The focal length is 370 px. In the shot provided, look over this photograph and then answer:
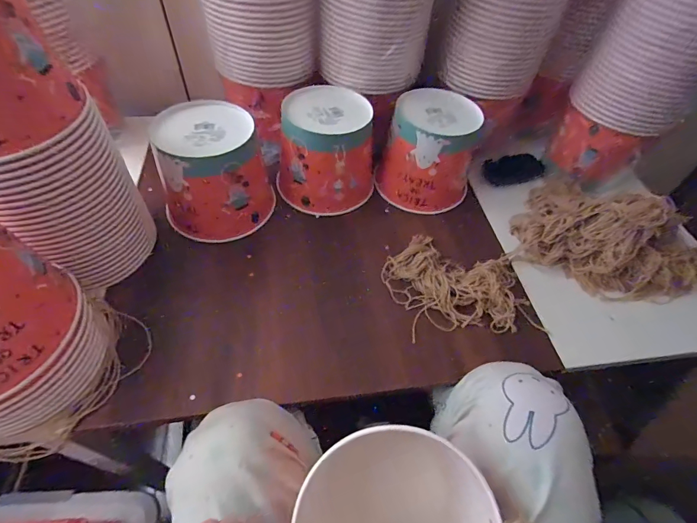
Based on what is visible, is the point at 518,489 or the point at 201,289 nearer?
the point at 518,489

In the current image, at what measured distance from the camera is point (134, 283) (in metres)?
0.484

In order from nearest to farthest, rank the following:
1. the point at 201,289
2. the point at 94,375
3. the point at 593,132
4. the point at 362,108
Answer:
the point at 94,375
the point at 201,289
the point at 362,108
the point at 593,132

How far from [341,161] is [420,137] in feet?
0.391

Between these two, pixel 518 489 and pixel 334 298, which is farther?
pixel 334 298

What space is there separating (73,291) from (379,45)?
492 millimetres

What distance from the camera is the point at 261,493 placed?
31.4 centimetres

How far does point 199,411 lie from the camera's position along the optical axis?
39.6 cm

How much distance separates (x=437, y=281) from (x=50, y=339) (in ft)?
1.426

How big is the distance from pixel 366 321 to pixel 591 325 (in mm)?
361

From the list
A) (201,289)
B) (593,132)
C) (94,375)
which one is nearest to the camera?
(94,375)

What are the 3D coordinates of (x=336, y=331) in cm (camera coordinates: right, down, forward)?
(-1.5, 9.1, 48.3)

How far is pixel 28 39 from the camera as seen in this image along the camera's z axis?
0.313 metres

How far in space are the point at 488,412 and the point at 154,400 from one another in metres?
0.350

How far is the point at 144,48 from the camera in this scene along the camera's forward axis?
653mm

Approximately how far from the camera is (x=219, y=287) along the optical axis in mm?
499

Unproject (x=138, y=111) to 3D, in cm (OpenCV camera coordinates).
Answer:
(-39.6, -28.3, 69.6)

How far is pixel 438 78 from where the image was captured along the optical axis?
630mm

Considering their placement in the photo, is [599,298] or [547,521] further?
[599,298]

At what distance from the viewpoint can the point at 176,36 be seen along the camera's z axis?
0.662m

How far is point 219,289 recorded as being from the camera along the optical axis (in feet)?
1.627

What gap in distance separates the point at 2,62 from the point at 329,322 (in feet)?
1.307

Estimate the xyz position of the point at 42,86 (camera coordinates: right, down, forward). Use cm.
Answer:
(-27.4, -15.7, 33.1)
